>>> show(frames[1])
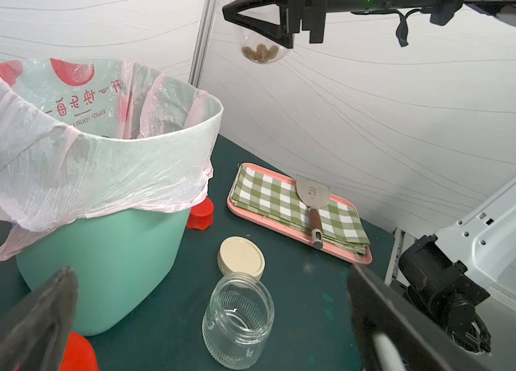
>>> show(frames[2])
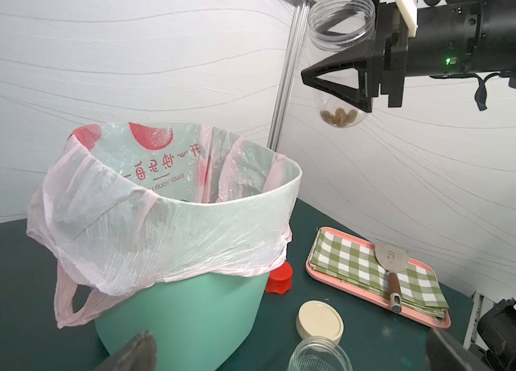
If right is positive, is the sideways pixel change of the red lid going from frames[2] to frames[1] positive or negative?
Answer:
negative
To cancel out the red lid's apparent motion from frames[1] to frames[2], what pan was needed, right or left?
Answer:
right
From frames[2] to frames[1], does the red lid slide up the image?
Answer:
yes
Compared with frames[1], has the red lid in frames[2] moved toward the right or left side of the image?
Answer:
right
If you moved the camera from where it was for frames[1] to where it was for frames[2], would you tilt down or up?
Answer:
up
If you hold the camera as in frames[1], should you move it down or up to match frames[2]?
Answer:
up
